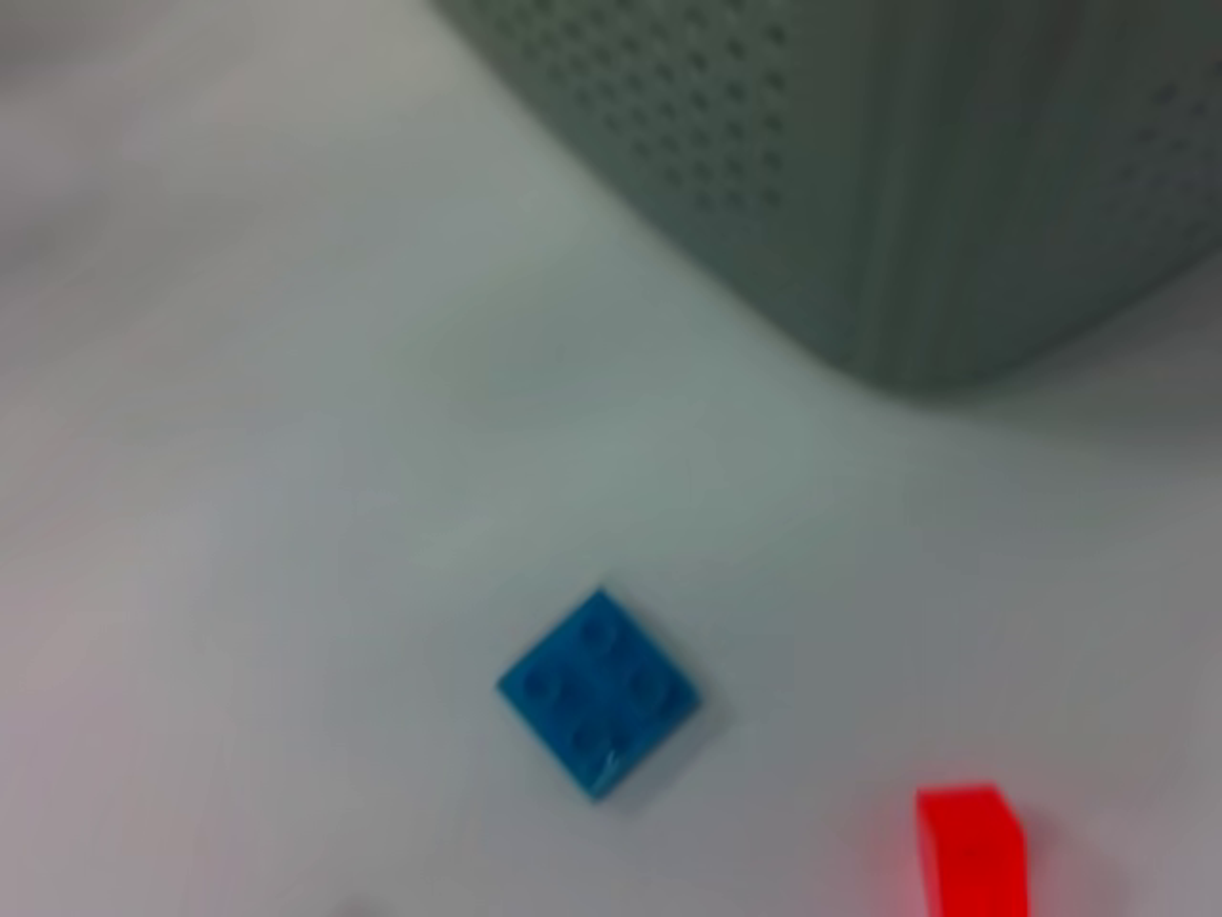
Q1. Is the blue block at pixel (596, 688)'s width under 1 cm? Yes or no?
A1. No.

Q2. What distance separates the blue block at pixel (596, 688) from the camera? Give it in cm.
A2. 25.0 cm.

